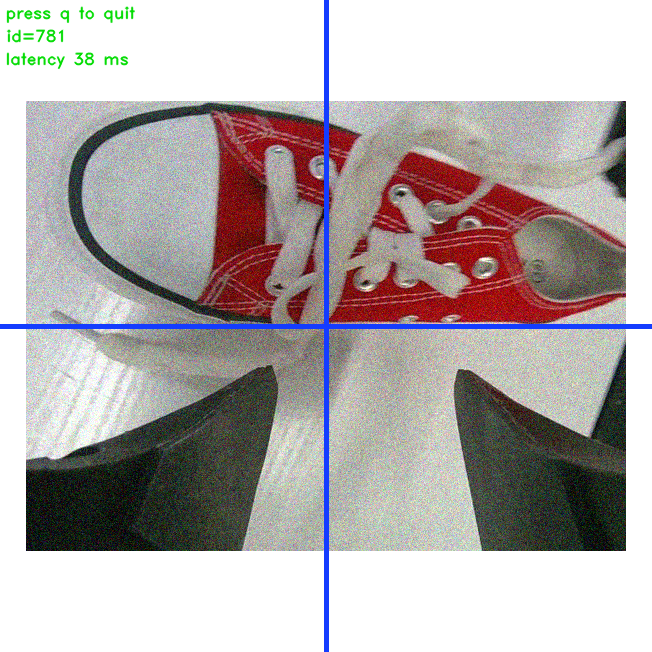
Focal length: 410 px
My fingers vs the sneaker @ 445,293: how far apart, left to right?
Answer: Approximately 31 millimetres to the right.
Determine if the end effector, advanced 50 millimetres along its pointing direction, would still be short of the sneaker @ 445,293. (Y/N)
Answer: N
